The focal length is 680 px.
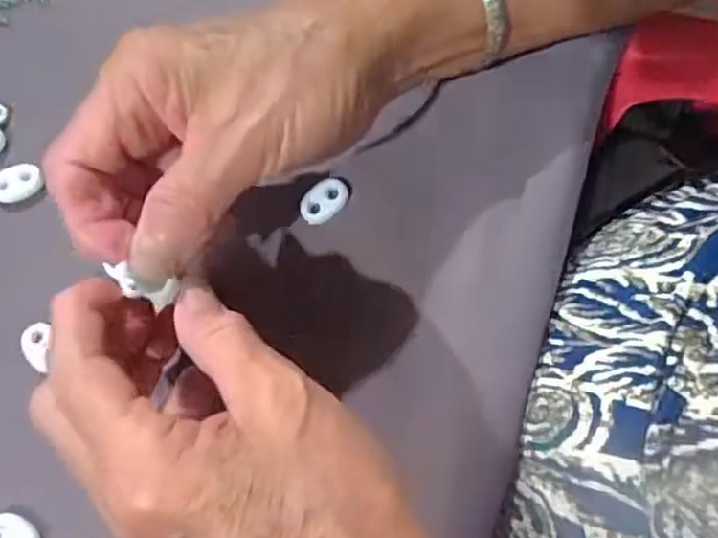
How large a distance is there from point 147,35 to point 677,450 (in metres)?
0.224

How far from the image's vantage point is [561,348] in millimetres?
289

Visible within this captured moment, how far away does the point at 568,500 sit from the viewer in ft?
0.868

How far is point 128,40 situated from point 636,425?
0.224m

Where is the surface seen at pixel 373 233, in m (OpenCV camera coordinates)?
(0.007, -0.016, 0.300)

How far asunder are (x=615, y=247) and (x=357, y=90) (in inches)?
6.05

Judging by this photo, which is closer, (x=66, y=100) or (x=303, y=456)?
(x=303, y=456)

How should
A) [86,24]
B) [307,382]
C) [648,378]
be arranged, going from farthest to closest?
[86,24]
[648,378]
[307,382]

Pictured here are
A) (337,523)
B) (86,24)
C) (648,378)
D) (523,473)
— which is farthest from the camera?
(86,24)

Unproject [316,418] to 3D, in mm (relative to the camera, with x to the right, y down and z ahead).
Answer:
(-13, 44, 200)

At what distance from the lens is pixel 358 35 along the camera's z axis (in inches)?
8.95

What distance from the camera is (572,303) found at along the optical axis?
0.983 feet

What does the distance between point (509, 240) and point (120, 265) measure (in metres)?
0.168

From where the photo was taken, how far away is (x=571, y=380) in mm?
279

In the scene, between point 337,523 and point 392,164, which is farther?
point 392,164

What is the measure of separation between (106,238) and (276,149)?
6.3 centimetres

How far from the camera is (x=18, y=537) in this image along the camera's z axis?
26.0 cm

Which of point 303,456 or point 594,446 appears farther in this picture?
point 594,446

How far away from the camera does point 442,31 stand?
9.99 inches

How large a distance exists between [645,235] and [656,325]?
5.9 centimetres

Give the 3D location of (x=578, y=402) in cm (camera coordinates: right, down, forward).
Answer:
(8.9, 5.4, 27.3)

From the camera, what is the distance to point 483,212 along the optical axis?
1.002 feet

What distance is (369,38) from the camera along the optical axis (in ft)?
0.756
